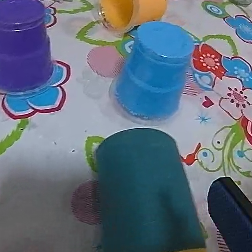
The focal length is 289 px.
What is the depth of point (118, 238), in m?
0.15
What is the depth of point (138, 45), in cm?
23.6
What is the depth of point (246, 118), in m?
0.29
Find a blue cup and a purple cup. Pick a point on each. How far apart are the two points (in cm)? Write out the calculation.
Blue cup: pixel (152, 70), depth ~ 23.5 cm
Purple cup: pixel (18, 51), depth ~ 25.3 cm
Gap in the image plane ~ 11.7 cm
Depth gap = 25.3 - 23.5 = 1.8 cm
Straight-line distance = sqrt(gap in the image plane**2 + depth gap**2) = sqrt(11.7**2 + 1.8**2) = 11.8 cm
